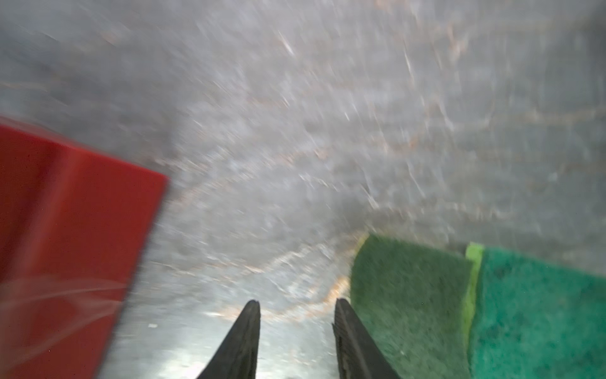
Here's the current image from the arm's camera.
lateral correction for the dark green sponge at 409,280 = right 6.8 centimetres
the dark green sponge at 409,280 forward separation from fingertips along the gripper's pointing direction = 3.0 centimetres
